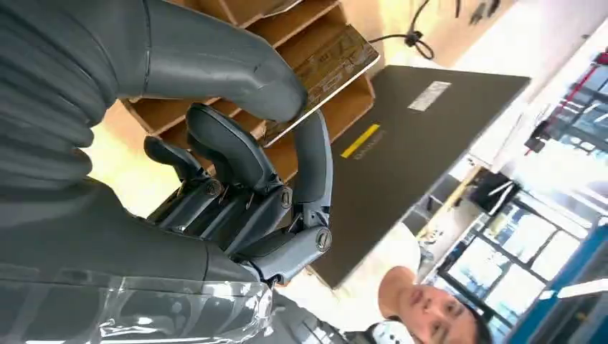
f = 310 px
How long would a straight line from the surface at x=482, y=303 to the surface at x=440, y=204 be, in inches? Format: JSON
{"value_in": 108.2}
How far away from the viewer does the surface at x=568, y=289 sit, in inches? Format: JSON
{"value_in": 161.3}
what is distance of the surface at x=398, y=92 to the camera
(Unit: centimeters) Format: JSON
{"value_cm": 49.6}
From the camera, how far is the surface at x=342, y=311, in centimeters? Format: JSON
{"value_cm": 88.7}
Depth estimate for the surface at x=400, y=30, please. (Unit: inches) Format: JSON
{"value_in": 21.1}
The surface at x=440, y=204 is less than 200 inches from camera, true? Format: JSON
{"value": true}
